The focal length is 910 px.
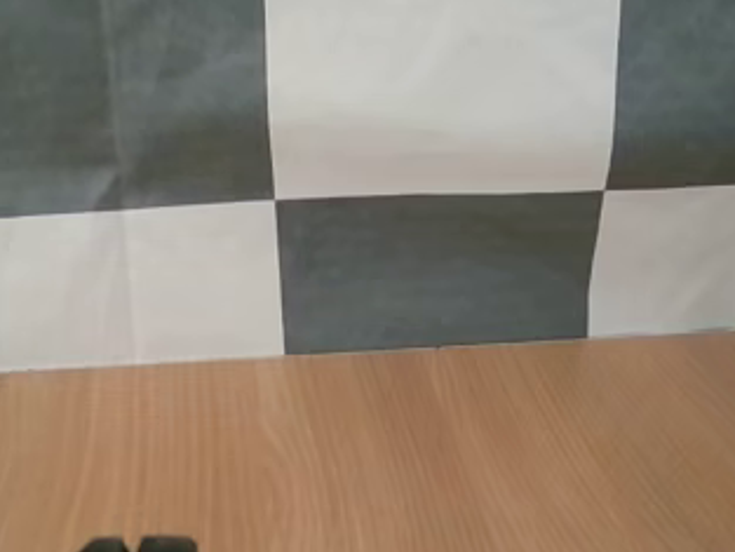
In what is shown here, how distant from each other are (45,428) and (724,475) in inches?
11.41

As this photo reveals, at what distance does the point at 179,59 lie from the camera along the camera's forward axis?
426 mm

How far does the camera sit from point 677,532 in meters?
0.353

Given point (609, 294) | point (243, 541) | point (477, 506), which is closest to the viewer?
point (243, 541)

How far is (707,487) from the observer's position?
0.377 m

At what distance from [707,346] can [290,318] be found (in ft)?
0.688

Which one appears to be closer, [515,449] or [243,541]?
[243,541]

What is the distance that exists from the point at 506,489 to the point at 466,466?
0.020 metres

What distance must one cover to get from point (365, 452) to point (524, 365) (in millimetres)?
107

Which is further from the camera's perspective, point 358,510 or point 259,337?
point 259,337

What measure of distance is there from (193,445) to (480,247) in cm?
17.3

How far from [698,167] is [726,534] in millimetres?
179

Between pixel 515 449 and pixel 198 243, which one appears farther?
pixel 198 243

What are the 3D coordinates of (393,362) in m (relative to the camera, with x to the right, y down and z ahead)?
(0.012, 0.044, 0.460)

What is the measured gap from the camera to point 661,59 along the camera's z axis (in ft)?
1.424

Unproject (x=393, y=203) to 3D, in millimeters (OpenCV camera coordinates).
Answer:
(11, -35, 453)

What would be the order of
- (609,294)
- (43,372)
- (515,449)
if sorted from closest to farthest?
1. (515,449)
2. (43,372)
3. (609,294)

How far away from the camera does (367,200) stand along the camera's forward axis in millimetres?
452

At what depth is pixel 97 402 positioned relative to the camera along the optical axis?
0.421 m

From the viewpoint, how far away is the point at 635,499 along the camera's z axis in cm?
36.9

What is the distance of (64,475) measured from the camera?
369 millimetres

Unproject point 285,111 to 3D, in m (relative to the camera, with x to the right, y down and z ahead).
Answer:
(-0.040, -0.078, 0.436)

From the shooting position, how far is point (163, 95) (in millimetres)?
430
